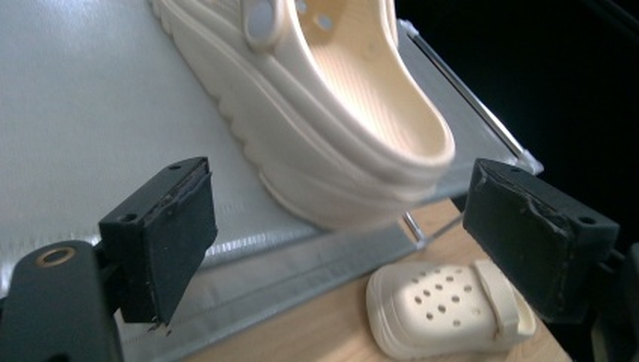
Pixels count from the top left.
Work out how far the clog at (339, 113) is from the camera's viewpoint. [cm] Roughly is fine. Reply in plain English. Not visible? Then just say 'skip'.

About 13 centimeters.

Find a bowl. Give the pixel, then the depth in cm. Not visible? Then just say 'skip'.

skip

